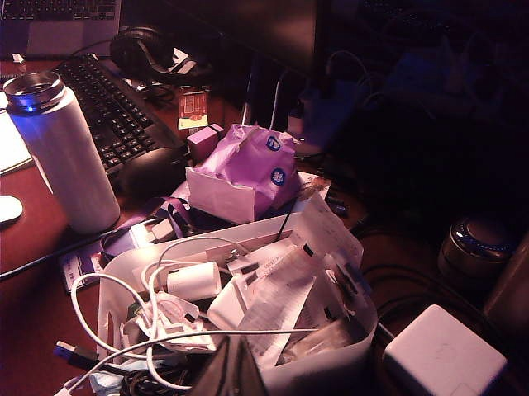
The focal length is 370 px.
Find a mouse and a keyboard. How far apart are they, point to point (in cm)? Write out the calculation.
Mouse: pixel (151, 175), depth ≈ 52.2 cm
Keyboard: pixel (126, 131), depth ≈ 60.7 cm
Offset across the image ≈ 10.1 cm
Depth offset = 60.7 - 52.2 = 8.5 cm
Total distance = √(offset across the image² + depth offset²) = √(10.1² + 8.5²) = 13.2 cm
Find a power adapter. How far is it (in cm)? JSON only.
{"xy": [438, 356], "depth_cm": 33.7}
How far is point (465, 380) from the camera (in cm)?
32.0
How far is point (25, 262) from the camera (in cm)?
46.1
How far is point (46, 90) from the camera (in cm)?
37.5
